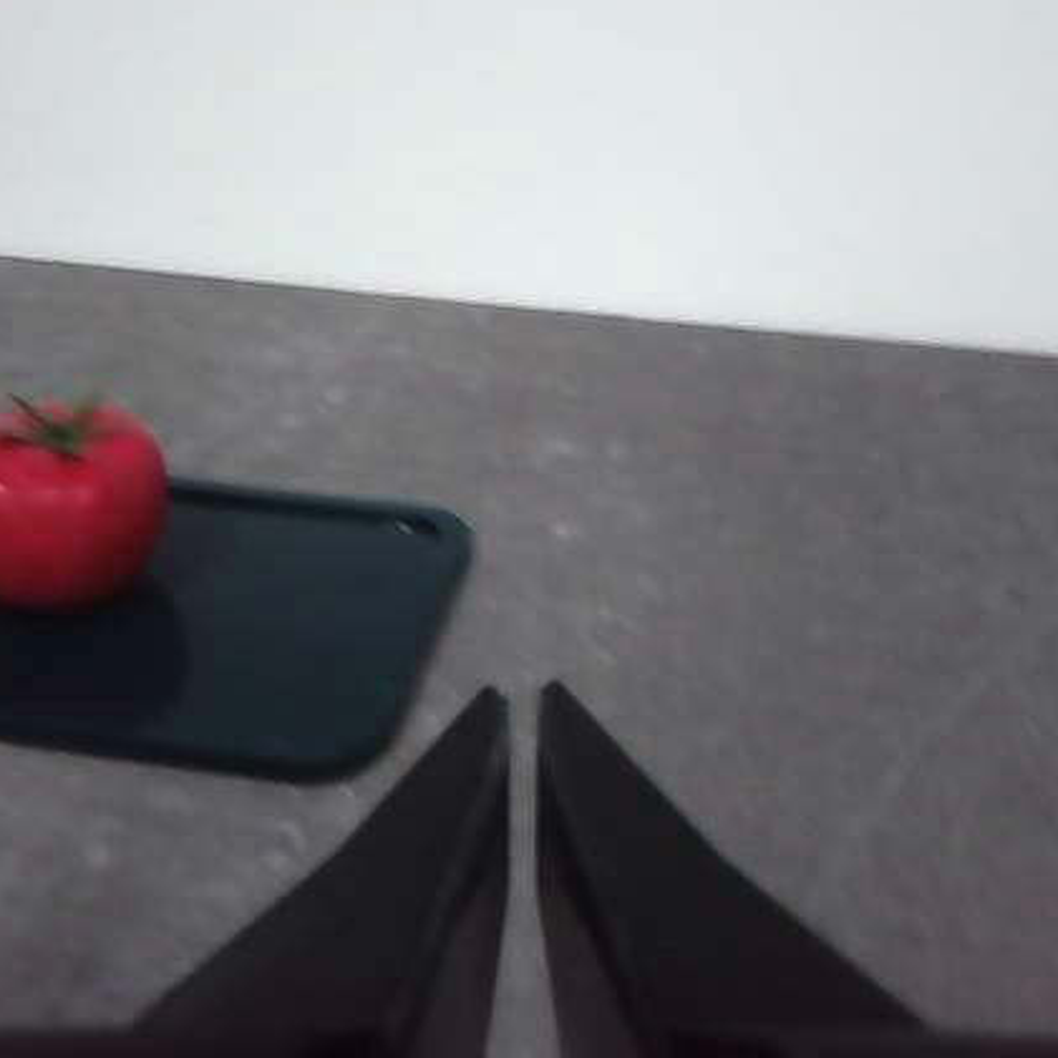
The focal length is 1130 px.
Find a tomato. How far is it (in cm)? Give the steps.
Pixel: (46, 497)
Edges: (39, 609), (52, 405)
Span in pixels = sqrt((52 - 39)^2 + (609 - 405)^2) = 204 px
Real span: about 7.6 cm
Depth = focal length * real span / span in pixels = 1130 * 7.6 / 204 = 42.1 cm
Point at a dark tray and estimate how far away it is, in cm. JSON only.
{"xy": [270, 643], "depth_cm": 40.9}
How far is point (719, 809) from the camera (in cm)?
34.9
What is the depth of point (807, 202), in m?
0.691
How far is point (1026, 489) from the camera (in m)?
0.548
